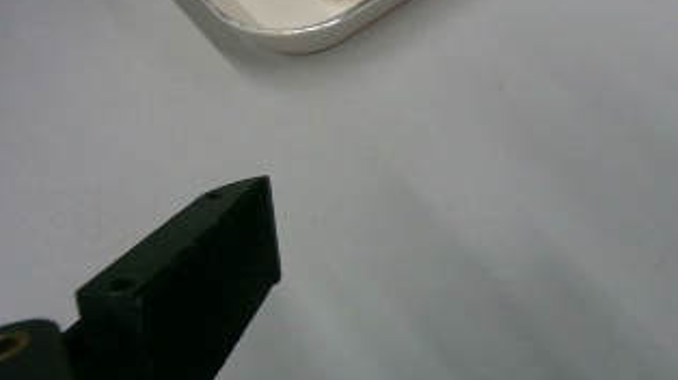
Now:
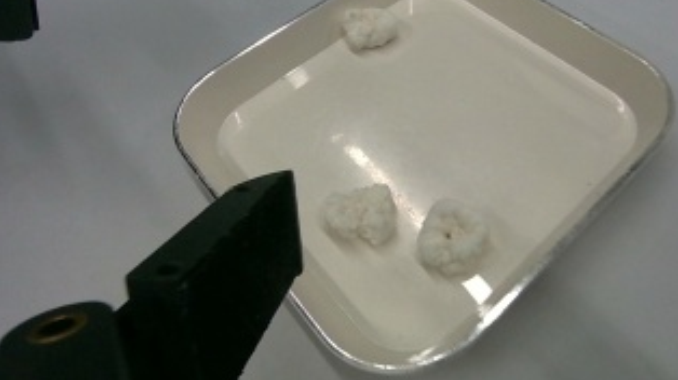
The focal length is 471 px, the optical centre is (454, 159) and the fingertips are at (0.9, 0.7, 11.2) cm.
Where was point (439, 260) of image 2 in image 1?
out of view
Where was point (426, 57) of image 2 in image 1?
out of view
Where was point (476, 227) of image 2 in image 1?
out of view
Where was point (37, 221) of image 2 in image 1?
out of view
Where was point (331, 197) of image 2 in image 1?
out of view
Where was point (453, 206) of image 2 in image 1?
out of view
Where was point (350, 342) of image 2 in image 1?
[238, 20]
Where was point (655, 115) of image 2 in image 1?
out of view
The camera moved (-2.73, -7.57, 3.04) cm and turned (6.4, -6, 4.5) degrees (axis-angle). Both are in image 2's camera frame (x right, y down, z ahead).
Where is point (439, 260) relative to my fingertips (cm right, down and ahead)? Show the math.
Same point in image 1: out of view, so can't triangulate
Depth by eye ≈ 15.0 cm
Right of the camera = (x - centre x) × depth / focal length = (439 - 454) × 15.0 / 471 = -0.5 cm
Down from the camera = (y - centre y) × depth / focal length = (260 - 159) × 15.0 / 471 = 3.2 cm
Offset = (right, down, depth) - fingertips = (-0.5, 3.2, 15.0) - (0.9, 0.7, 11.2) = (-1.4, 2.5, 3.8) cm
Would the fingertips close on that exact spot? no
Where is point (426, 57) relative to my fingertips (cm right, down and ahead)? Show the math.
Same point in image 1: out of view, so can't triangulate
Depth by eye ≈ 21.2 cm
Right of the camera = (x - centre x) × depth / focal length = (426 - 454) × 21.2 / 471 = -1.3 cm
Down from the camera = (y - centre y) × depth / focal length = (57 - 159) × 21.2 / 471 = -4.6 cm
Offset = (right, down, depth) - fingertips = (-1.3, -4.6, 21.2) - (0.9, 0.7, 11.2) = (-2.2, -5.3, 10.0) cm
Would the fingertips close on that exact spot? no
